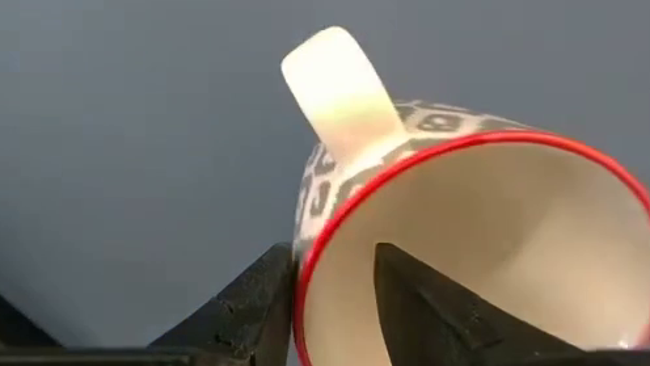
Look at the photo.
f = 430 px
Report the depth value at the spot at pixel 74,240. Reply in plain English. From the viewpoint of this photo, the spot at pixel 74,240 is 0.206 m away.
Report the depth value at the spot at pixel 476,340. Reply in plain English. From the viewpoint of this photo, the spot at pixel 476,340 is 0.062 m away.
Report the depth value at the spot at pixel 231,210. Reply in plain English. From the viewpoint of this photo, the spot at pixel 231,210 is 0.209 m away.
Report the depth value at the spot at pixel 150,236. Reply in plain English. From the viewpoint of this photo, the spot at pixel 150,236 is 0.210 m away.
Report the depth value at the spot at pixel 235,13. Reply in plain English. From the viewpoint of this photo, the spot at pixel 235,13 is 0.176 m away.
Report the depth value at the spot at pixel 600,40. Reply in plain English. From the viewpoint of this photo, the spot at pixel 600,40 is 0.198 m away.
